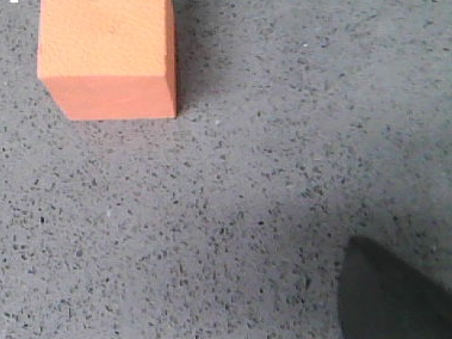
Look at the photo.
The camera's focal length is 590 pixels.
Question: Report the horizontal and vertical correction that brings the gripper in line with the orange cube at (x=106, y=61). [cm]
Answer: Correction is 2.1 cm to the left and 0.4 cm up.

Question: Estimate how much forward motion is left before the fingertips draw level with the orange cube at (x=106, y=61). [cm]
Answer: Close to 16.4 cm.

